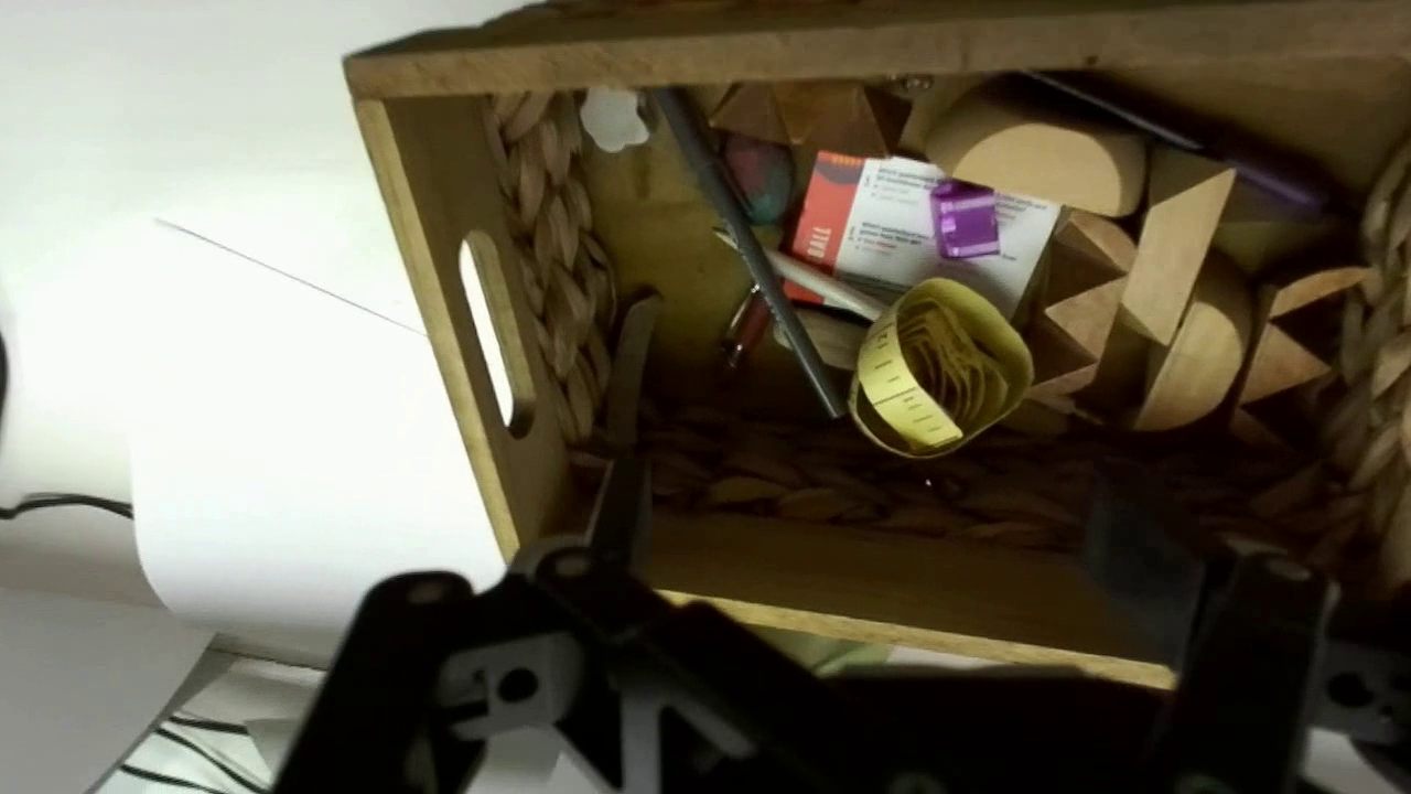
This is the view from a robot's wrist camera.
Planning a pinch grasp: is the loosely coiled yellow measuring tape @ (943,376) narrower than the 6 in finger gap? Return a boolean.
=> true
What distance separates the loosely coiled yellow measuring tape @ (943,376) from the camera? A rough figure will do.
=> approximately 0.30 m
